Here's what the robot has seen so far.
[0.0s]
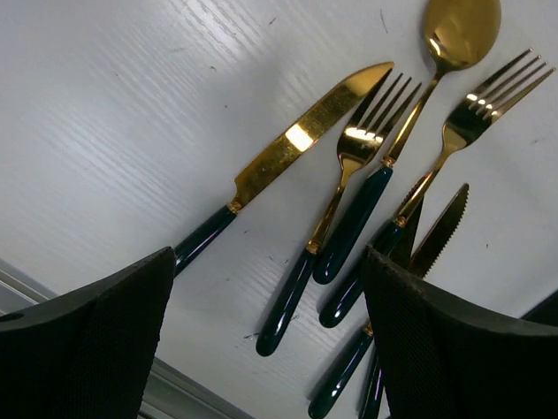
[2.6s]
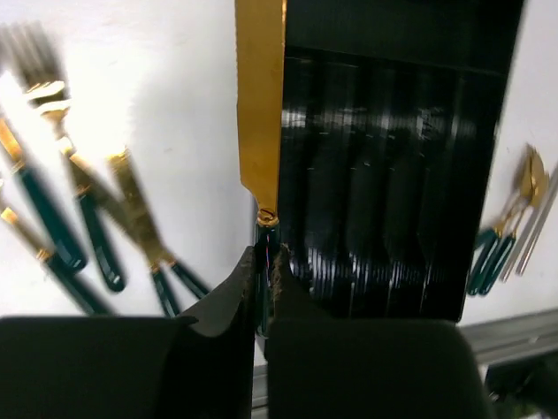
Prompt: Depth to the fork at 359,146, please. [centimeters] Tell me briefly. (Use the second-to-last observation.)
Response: That's 19.4 centimeters.

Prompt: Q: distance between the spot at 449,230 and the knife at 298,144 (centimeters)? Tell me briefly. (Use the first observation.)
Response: They're about 11.1 centimeters apart.

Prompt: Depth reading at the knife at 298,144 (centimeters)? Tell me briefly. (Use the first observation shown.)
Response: 19.1 centimeters, roughly.

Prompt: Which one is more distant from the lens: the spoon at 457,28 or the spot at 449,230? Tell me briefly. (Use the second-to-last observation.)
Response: I'd go with the spot at 449,230.

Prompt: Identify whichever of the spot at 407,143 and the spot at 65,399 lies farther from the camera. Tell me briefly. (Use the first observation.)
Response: The spot at 407,143, it's more distant.

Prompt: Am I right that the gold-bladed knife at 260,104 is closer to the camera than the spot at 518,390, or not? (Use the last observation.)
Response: Yep

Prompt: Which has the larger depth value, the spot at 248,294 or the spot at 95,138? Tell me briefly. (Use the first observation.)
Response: the spot at 248,294

